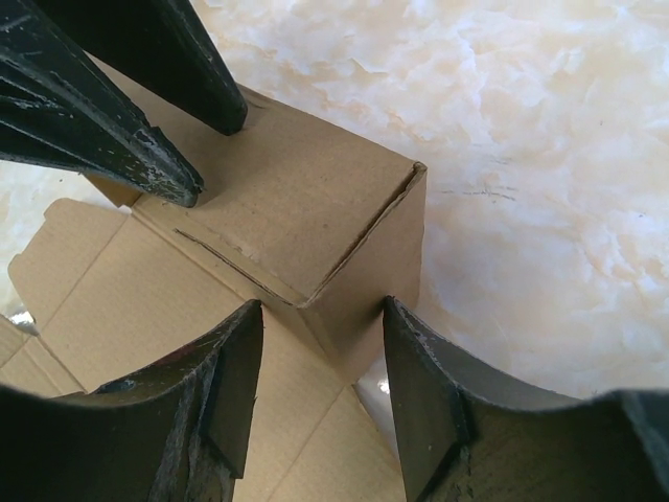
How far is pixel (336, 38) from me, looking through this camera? 25.7 centimetres
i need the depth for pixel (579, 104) 19.9 centimetres
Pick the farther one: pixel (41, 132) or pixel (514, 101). pixel (514, 101)
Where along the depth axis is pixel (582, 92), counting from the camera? 20.0 centimetres
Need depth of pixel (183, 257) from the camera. 23.0 centimetres
